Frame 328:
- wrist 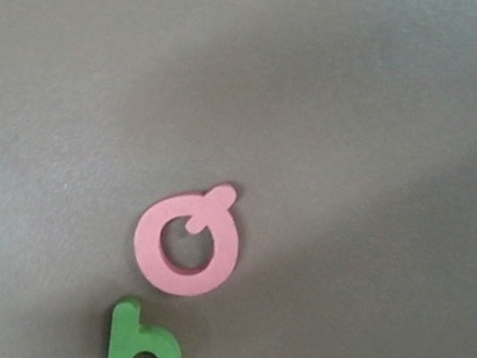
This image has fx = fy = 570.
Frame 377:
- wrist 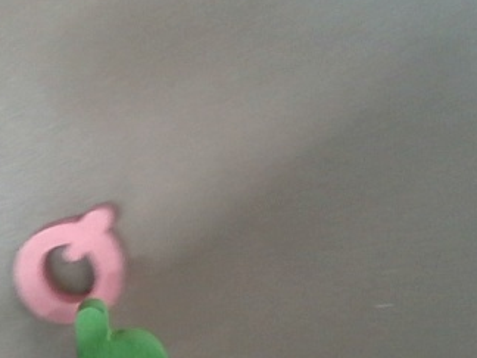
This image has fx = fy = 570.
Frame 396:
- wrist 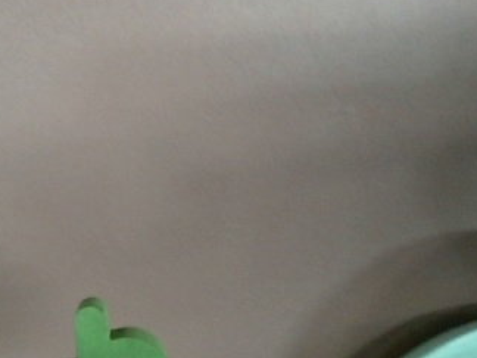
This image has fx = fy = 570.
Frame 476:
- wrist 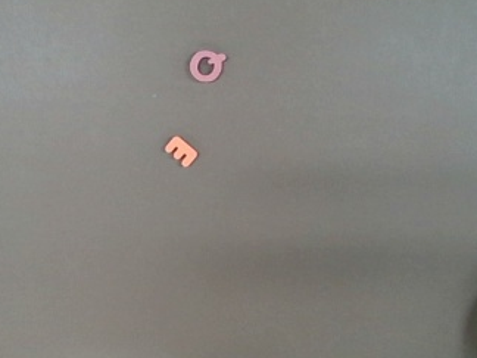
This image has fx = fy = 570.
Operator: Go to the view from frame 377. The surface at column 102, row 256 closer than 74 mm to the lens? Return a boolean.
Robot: false
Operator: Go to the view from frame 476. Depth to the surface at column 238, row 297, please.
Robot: That's 646 mm.
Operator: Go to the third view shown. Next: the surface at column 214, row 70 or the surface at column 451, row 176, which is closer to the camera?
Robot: The surface at column 214, row 70 is nearer.
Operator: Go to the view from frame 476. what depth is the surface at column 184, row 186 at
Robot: Depth: 621 mm.
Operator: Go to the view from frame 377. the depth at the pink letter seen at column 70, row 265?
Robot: Close to 177 mm.
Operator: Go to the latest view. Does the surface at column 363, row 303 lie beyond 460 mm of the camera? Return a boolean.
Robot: true
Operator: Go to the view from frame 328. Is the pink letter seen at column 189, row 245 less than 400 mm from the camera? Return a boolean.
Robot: true
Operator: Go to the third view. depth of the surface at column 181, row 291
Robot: Roughly 265 mm.
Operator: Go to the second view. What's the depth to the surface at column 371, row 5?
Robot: The depth is 183 mm.
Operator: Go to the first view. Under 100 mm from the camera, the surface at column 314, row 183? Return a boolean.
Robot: false
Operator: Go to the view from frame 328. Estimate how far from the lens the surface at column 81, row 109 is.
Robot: Maybe 181 mm.
